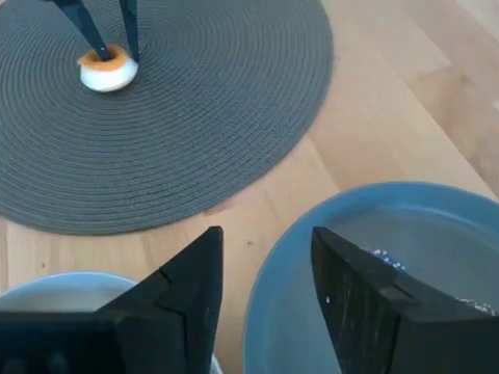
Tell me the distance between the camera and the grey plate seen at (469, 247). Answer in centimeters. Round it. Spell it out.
Twenty centimetres.
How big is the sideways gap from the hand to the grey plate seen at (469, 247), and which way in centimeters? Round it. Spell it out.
Right by thirteen centimetres.
